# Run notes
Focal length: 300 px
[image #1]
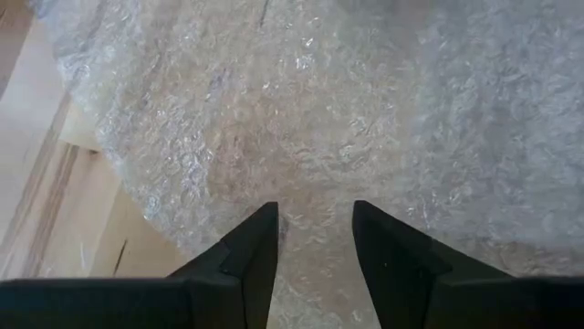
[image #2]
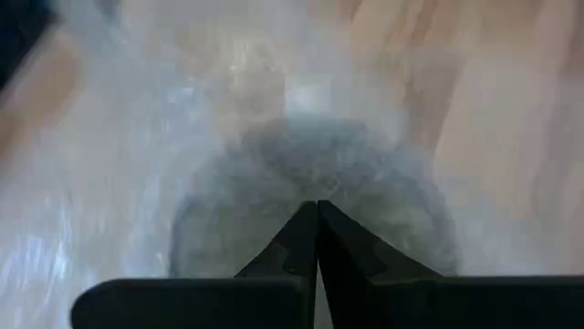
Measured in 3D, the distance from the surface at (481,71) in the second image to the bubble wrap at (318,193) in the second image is 143 millimeters.
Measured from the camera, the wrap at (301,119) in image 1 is 136 millimeters away.
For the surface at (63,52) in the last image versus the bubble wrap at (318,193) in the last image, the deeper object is the surface at (63,52) in the last image.
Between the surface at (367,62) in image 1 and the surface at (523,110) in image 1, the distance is 68 millimeters.
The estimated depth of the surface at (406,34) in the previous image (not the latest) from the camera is 136 millimeters.
